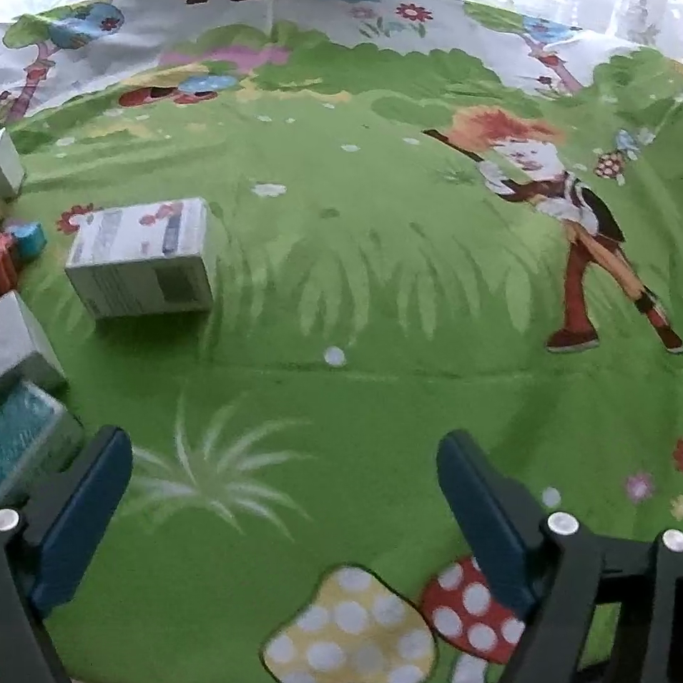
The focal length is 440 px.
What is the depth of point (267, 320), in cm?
21.2
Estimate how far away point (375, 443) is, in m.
0.175
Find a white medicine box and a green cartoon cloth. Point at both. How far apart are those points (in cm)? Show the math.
White medicine box: at (134, 259), depth ≈ 18.6 cm
Green cartoon cloth: at (499, 224), depth ≈ 24.9 cm
Gap in the image plane ≈ 20.3 cm
Depth gap = 24.9 - 18.6 = 6.3 cm
Distance = sqrt(gap in the image plane^2 + depth gap^2) = sqrt(20.3^2 + 6.3^2) = 21.3 cm
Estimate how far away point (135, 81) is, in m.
0.376
